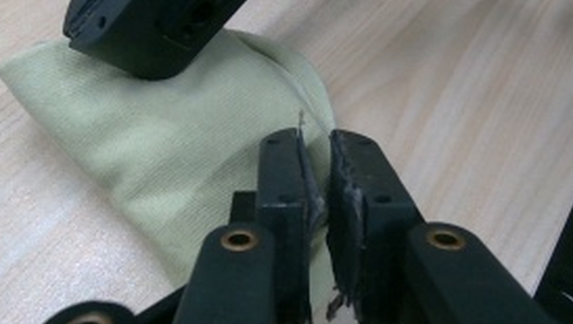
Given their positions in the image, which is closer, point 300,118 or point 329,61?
point 300,118

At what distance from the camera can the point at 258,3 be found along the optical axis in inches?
6.18

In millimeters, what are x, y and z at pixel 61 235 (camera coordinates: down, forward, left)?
(19, 116, 57)

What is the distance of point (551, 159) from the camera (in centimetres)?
14.5

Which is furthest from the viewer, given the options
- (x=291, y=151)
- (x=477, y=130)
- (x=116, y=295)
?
(x=477, y=130)

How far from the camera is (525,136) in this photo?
0.148m

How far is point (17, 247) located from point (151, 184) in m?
0.049

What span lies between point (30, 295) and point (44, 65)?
0.056m

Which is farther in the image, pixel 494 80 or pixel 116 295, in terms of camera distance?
pixel 494 80

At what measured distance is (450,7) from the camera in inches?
6.64

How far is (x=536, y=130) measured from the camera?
14.9cm

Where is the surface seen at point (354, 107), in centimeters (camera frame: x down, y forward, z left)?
(-1.7, 14.4, -2.1)

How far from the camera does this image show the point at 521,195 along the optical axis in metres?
0.139

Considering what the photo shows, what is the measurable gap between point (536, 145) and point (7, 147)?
15.9 centimetres

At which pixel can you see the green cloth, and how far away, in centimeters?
[180,130], 9.3 centimeters

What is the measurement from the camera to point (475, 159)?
0.465 ft

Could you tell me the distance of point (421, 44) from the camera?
0.520 feet
